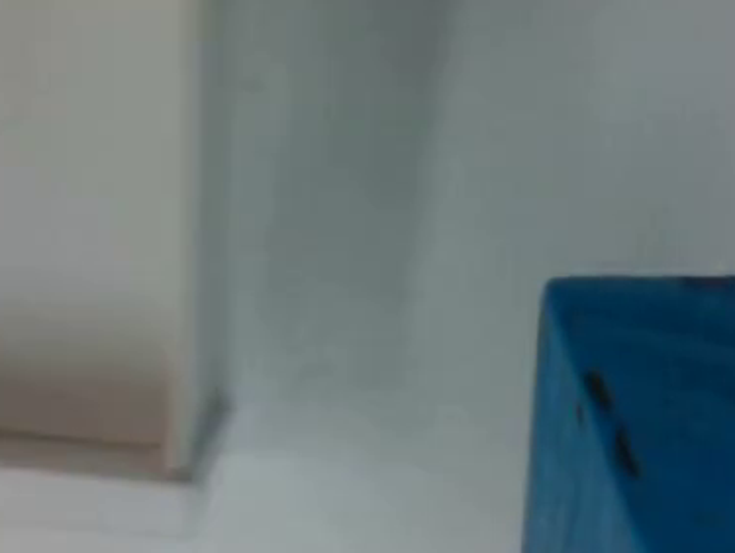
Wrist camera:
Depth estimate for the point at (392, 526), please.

Roughly 304mm.

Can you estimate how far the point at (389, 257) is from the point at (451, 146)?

Roughly 33mm.

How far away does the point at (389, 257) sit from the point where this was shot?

Roughly 307mm.

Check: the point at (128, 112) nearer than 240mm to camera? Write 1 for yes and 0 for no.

0

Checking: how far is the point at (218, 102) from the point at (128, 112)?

Roughly 23mm.

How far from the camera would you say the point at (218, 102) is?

Roughly 306mm.

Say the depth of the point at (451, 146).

Roughly 308mm.

